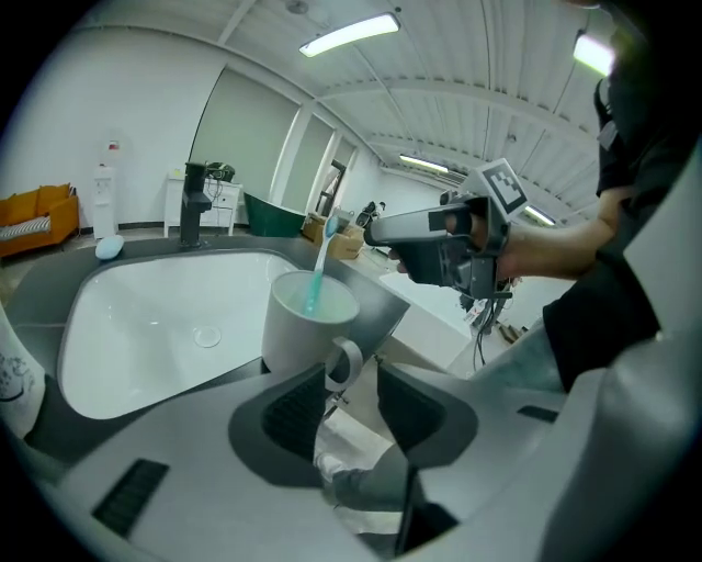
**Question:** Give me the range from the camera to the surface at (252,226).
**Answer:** 2.51 metres.

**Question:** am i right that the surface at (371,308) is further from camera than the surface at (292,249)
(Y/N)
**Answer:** N.

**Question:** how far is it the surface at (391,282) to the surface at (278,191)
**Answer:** 3.03 metres.

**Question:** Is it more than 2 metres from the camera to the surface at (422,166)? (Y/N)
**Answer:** Y.

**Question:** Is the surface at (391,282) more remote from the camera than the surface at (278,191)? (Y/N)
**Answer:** N.

